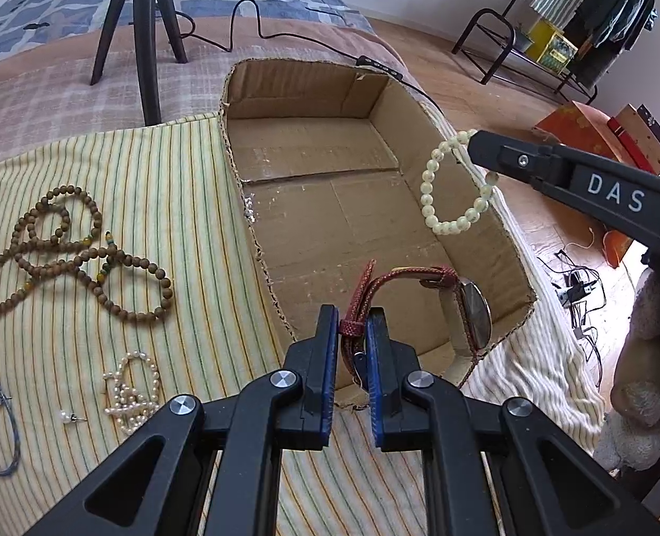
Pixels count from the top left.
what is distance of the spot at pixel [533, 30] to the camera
50.2 in.
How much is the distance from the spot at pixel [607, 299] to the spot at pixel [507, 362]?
43.7 in.
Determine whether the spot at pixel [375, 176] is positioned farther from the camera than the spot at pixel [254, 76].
Yes.
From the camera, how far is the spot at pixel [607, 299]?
35.6 in.
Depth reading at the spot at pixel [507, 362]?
9.9 in.
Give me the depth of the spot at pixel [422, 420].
2.8 in.
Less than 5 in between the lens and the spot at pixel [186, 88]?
No.
